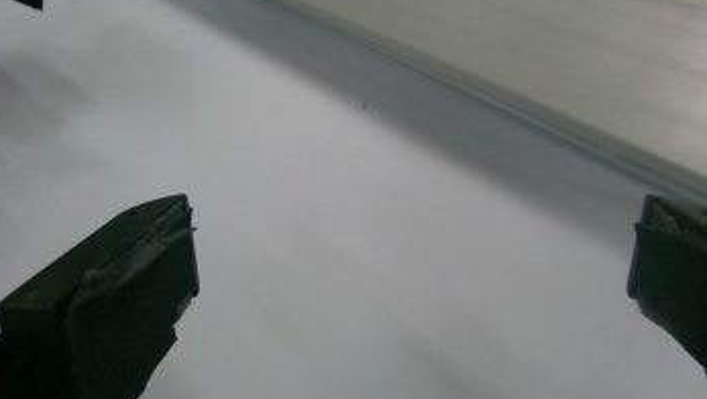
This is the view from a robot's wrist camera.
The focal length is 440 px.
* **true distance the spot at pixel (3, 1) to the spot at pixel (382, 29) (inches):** 12
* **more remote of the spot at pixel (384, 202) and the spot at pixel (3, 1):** spot at pixel (3, 1)
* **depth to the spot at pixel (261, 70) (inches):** 11
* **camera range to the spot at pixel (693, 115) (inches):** 8
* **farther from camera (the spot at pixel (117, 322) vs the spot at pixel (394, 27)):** spot at pixel (394, 27)
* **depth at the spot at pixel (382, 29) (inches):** 10
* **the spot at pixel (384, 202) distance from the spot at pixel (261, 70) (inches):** 5
